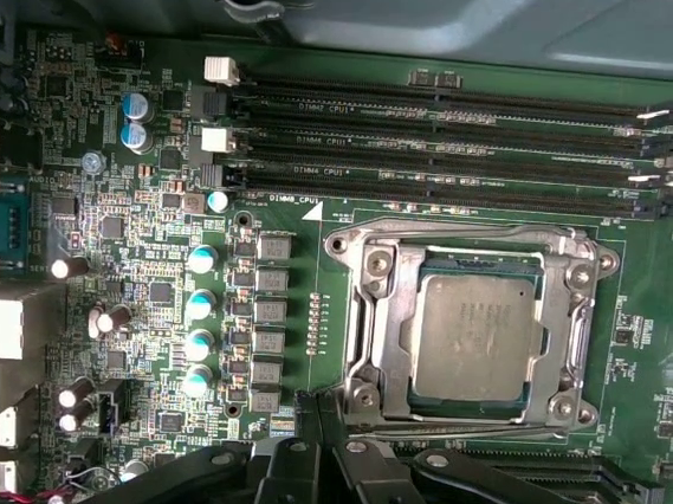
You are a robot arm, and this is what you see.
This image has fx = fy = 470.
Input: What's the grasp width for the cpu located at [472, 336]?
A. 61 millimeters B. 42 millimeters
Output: B
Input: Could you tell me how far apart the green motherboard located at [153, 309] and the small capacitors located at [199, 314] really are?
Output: 19 millimeters
